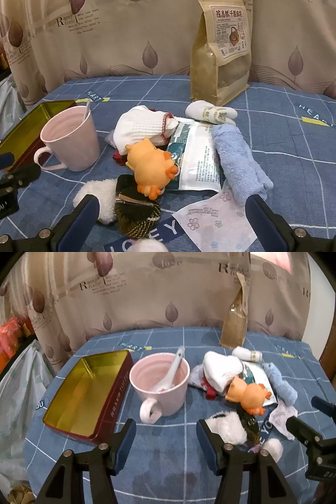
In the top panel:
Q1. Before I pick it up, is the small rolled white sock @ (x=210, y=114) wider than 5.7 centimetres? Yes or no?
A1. no

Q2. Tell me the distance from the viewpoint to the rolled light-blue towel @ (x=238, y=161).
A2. about 18.4 centimetres

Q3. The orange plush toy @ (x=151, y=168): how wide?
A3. about 4.8 centimetres

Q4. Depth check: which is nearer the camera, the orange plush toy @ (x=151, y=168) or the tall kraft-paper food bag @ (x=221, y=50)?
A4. the orange plush toy

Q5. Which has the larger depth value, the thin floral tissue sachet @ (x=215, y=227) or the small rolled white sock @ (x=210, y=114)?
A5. the small rolled white sock

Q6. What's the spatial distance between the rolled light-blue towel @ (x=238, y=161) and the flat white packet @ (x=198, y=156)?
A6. about 5.5 centimetres

